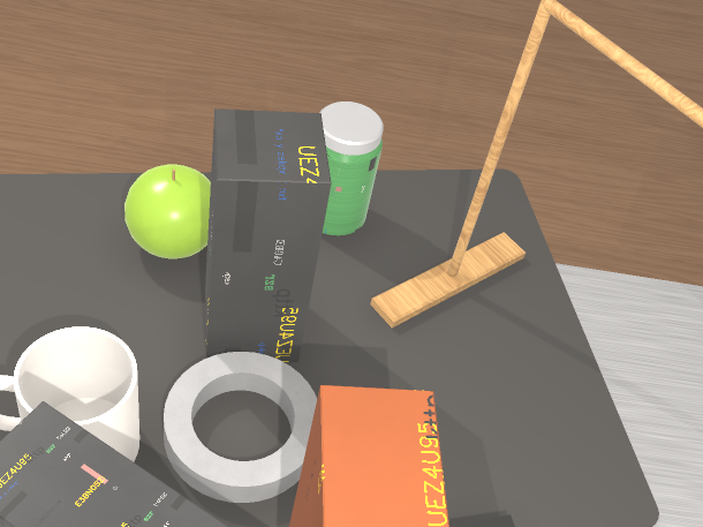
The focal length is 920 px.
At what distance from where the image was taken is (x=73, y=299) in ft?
2.48

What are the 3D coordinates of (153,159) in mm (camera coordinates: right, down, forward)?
(-401, -210, 1868)

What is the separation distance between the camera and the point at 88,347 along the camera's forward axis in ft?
2.12

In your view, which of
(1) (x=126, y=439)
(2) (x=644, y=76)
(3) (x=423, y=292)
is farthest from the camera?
(3) (x=423, y=292)

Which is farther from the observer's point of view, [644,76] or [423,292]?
[423,292]

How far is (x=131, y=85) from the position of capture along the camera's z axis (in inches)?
79.20

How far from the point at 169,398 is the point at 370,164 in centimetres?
26.0

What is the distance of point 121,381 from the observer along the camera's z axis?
0.66 m

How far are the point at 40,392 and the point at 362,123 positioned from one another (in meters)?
0.34

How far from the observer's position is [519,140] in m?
2.09

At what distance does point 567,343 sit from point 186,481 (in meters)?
0.35

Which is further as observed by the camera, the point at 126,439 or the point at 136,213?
the point at 136,213

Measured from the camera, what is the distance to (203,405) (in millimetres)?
707

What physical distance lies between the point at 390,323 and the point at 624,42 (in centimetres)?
188.7

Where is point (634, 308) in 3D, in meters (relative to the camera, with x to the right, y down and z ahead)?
(0.258, 0.041, 0.846)

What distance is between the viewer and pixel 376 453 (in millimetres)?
445

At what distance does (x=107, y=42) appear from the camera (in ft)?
6.89
